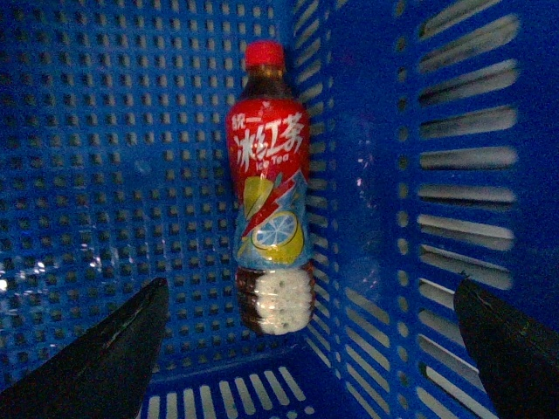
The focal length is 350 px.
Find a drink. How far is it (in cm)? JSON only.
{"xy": [266, 121], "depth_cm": 24.3}
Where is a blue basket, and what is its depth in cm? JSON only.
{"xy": [430, 96], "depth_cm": 16.0}
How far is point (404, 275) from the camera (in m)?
0.19
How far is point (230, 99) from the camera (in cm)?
29.2
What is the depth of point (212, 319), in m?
0.31
